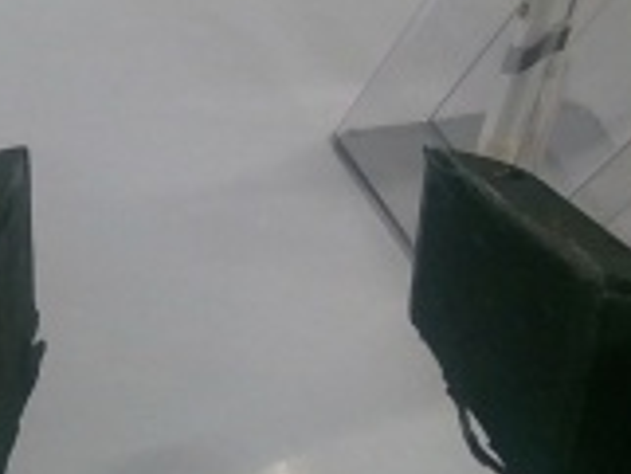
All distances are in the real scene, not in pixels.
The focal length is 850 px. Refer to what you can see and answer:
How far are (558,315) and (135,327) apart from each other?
0.107 metres

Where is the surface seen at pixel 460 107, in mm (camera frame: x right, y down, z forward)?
(34, -31, 215)

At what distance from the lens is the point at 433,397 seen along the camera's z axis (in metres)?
0.204

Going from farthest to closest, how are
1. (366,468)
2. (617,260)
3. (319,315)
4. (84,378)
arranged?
(319,315), (366,468), (84,378), (617,260)

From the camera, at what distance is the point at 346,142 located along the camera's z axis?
0.799 feet

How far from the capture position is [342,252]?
220 millimetres

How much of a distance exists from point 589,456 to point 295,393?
0.343ft

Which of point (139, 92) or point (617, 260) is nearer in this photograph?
point (617, 260)

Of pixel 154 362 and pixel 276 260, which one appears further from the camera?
pixel 276 260

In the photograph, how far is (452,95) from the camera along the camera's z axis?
0.216 m

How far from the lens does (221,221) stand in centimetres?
20.6

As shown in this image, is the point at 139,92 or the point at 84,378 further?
the point at 139,92

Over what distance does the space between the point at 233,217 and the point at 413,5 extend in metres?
0.155

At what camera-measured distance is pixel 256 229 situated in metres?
0.210

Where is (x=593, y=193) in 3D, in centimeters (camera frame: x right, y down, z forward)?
(6.2, -1.0, 21.0)

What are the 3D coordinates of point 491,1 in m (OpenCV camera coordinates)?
(0.039, -0.054, 0.203)

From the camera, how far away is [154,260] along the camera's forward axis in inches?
7.40

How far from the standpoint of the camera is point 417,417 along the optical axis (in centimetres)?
19.7

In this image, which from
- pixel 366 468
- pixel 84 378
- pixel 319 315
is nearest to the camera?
pixel 84 378

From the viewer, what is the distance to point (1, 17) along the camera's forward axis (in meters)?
0.214

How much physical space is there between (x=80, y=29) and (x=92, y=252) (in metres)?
0.078

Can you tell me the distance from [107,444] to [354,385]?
0.201 feet

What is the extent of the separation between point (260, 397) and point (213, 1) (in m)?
0.140
